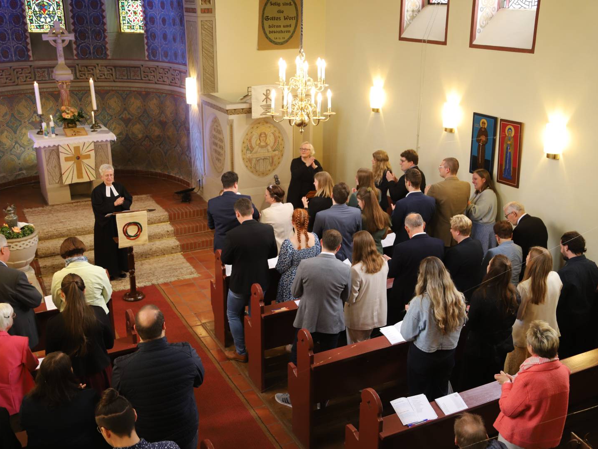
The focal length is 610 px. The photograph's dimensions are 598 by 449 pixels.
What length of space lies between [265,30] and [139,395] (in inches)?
310

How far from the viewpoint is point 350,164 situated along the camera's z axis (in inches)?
415

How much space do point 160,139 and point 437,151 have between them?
5877mm

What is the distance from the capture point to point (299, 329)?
5293mm

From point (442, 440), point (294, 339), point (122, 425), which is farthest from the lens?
point (294, 339)

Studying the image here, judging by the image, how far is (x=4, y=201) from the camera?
411 inches

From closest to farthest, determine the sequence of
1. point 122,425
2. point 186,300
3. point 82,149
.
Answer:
point 122,425, point 186,300, point 82,149

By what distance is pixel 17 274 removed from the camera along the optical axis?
4.92 m

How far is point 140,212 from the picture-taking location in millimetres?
7395

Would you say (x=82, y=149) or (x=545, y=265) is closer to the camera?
(x=545, y=265)

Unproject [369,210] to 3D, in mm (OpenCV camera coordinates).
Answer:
(758, -149, 6533)

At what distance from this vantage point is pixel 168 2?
11.0m

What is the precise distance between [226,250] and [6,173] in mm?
7129

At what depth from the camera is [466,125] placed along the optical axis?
312 inches

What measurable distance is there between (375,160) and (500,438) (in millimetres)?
5041

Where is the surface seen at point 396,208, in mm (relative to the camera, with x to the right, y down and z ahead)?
(1111, -177, 6932)

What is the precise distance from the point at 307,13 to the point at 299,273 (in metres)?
6.85

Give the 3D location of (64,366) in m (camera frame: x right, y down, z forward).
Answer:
(-1.34, 0.81, 3.48)

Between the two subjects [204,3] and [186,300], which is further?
[204,3]

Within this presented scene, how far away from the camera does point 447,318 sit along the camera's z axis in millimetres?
4315

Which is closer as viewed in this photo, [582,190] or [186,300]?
[582,190]

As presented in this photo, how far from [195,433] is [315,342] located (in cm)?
167

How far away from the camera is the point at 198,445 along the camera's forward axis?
530cm
